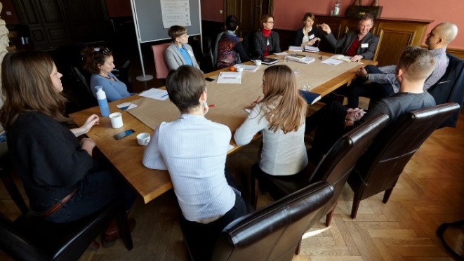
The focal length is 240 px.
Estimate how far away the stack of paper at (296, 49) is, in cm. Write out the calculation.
Endpoints: (288, 48), (304, 49)
Real size ≈ 22.7 cm
Apparent size = sqrt((304 - 288)^2 + (49 - 48)^2) = 16 px
Distance from the camera = focal length * real size / apparent size = 240 * 22.7 / 16 = 340.5 cm
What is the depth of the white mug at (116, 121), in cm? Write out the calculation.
Endpoints: (116, 112), (116, 128)
Real size ≈ 10.4 cm
Apparent size = 128 - 112 = 16 px
Distance from the camera = focal length * real size / apparent size = 240 * 10.4 / 16 = 156.0 cm
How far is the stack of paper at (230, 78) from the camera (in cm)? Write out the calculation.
Endpoints: (217, 77), (241, 77)
Real size ≈ 23.4 cm
Apparent size = 241 - 217 = 24 px
Distance from the camera = focal length * real size / apparent size = 240 * 23.4 / 24 = 234.0 cm
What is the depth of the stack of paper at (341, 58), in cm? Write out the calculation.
Endpoints: (331, 56), (350, 61)
Real size ≈ 25.5 cm
Apparent size = sqrt((350 - 331)^2 + (61 - 56)^2) = 20 px
Distance from the camera = focal length * real size / apparent size = 240 * 25.5 / 20 = 306.0 cm
